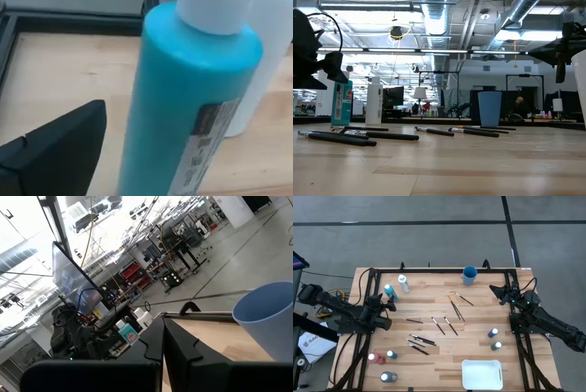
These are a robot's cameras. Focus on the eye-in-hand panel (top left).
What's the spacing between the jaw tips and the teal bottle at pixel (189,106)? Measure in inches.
about 0.3 in
